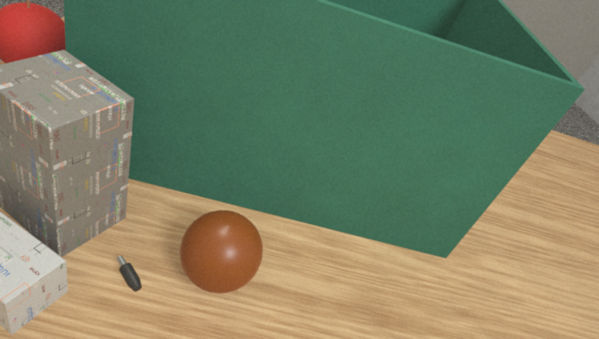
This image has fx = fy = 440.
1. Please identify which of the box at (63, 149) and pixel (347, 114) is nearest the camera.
box at (63, 149)
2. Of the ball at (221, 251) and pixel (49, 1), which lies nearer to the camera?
ball at (221, 251)
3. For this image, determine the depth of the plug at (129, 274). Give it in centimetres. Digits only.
34.2
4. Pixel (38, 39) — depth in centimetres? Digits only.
46.4
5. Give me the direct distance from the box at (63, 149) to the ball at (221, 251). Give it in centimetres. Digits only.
12.7
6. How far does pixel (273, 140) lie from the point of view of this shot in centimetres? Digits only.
39.1
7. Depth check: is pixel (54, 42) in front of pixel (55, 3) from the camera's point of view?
Yes
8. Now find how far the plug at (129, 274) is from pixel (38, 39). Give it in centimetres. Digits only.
29.1
